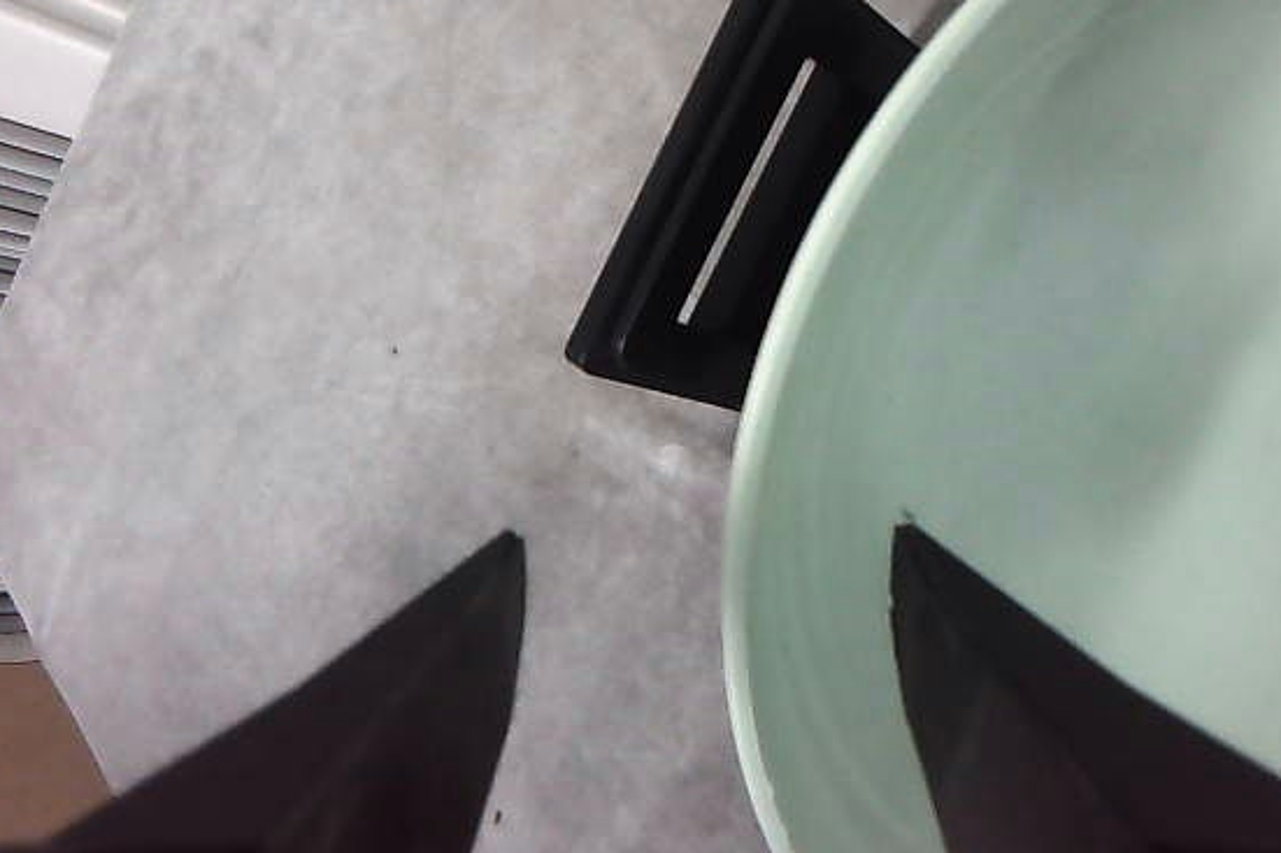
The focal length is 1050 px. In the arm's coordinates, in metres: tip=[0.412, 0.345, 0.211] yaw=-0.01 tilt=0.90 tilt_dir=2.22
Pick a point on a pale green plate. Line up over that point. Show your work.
Pale green plate: pixel (1098, 326)
Where the gripper would land: (743, 568)
Offset right in the image ≈ 0.032 m
Offset up in the image ≈ 0.037 m
Image right, in the arm's axes = (cos(yaw), sin(yaw)) = (cos(-0.01), sin(-0.01)) = (1.000, -0.010)
Image up, in the arm's axes = (-sin(yaw), cos(yaw)) = (0.010, 1.000)
Move = offset right × image right + offset up × image up = 0.032 × (1.000, -0.010) + 0.037 × (0.010, 1.000) = (0.032, 0.037) m
Goal = tip + move = (0.412, 0.345) + (0.032, 0.037) = (0.444, 0.382) m
Distance to move = √(0.032² + 0.037²) = 0.049 m
Lined up to begin with (within 0.02 m)? 0.049 ≥ 0.02, so no
